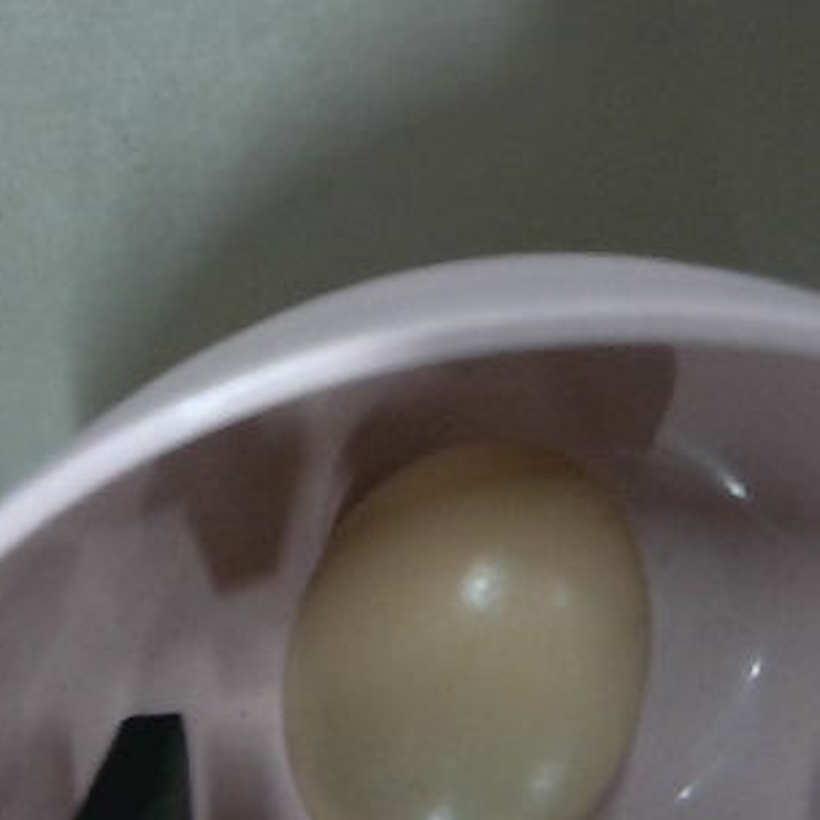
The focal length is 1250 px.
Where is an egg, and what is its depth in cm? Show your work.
Position in the image: (464, 669)
Opposite edges: (291, 643), (639, 693)
Apparent size = √((639 − 291)² + (693 − 643)²) = 352 px
Real size ≈ 4.2 cm
Depth = focal length × real size / apparent size = 1250 × 4.2 / 352 = 14.9 cm
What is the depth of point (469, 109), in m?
0.155
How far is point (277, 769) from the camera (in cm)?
17.5
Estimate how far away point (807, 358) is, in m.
0.137
